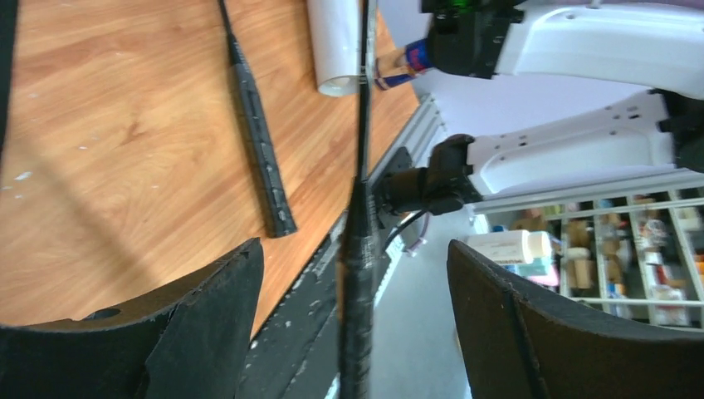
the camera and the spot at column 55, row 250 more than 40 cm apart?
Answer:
no
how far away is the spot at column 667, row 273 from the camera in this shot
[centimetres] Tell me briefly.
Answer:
Roughly 364 cm.
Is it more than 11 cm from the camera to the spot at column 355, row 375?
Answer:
yes
